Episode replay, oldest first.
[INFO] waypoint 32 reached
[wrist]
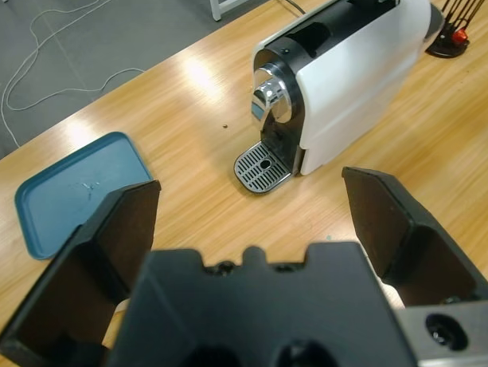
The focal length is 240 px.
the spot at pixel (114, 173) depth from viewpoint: 17.9 in
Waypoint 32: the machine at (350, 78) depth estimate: 10.0 in
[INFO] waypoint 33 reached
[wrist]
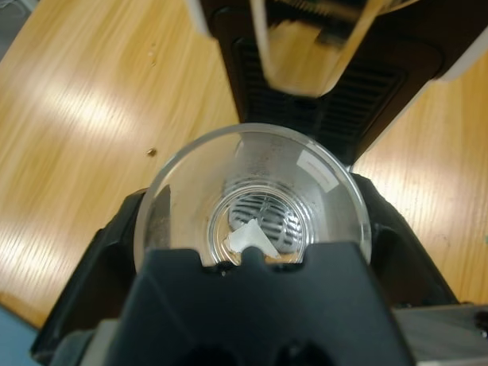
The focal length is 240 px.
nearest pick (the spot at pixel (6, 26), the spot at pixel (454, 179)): the spot at pixel (454, 179)
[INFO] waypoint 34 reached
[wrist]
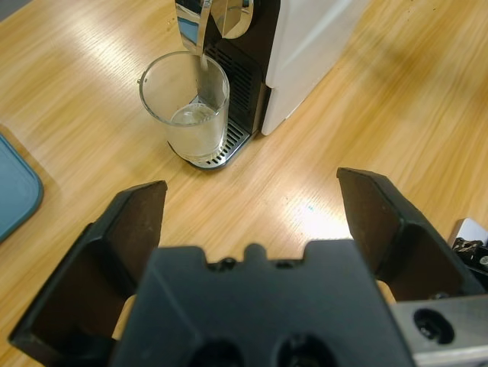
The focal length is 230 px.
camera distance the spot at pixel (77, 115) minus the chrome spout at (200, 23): 5.6 in
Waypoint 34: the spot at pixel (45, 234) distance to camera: 9.8 in
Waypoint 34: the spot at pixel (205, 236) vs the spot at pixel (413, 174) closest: the spot at pixel (205, 236)
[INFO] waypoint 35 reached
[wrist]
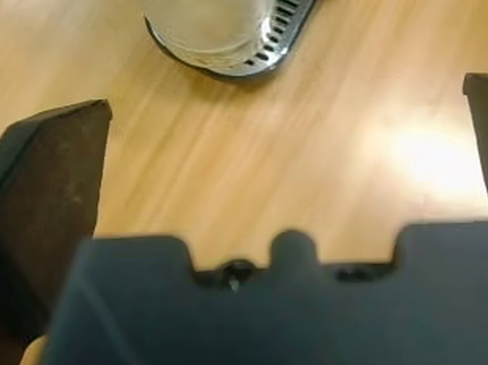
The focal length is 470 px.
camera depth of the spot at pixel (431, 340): 1.9 in
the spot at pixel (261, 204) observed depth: 10.0 in
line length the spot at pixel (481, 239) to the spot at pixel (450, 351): 0.6 in
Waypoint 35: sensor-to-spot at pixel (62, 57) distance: 10.9 in
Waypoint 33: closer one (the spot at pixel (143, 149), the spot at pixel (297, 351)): the spot at pixel (297, 351)
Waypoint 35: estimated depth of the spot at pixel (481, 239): 2.2 in
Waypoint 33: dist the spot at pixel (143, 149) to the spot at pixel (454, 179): 10.4 in
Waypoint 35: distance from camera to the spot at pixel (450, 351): 1.8 in
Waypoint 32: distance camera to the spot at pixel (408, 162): 16.1 in
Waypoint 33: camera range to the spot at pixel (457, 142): 7.4 in
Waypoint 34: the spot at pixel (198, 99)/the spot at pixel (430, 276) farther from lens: the spot at pixel (198, 99)
